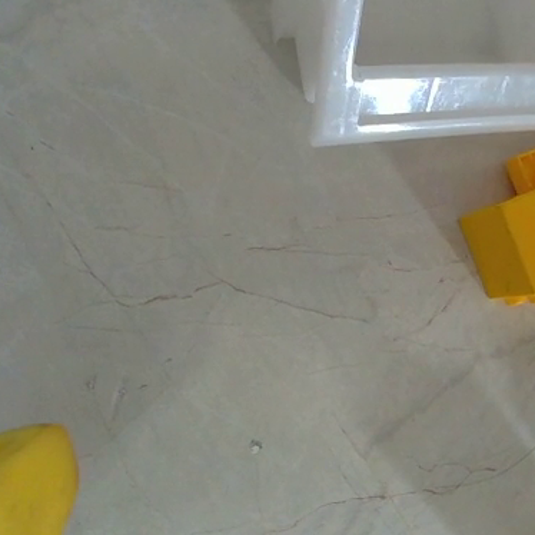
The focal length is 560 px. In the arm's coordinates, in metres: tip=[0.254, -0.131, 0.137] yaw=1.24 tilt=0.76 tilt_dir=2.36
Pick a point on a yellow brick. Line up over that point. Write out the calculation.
Yellow brick: pixel (525, 246)
Spot straight below the gripper: (226, 406)
Offset right in the image ~ 0.108 m
Offset up in the image ~ 0.059 m
Image right, in the arm's axes = (cos(yaw), sin(yaw)) = (cos(1.24), sin(1.24)) = (0.325, 0.946)
Image up, in the arm's axes = (-sin(yaw), cos(yaw)) = (-0.946, 0.325)
Move = offset right * image right + offset up * image up = 0.108 * (0.325, 0.946) + 0.059 * (-0.946, 0.325) = (-0.021, 0.121) m
New position = tip + move = (0.254, -0.131) + (-0.021, 0.121) = (0.233, -0.010) m
Distance to move = sqrt((-0.021)**2 + 0.121**2) = 0.123 m
Lined up before the move (within 0.02 m)? 0.123 >= 0.02, so no
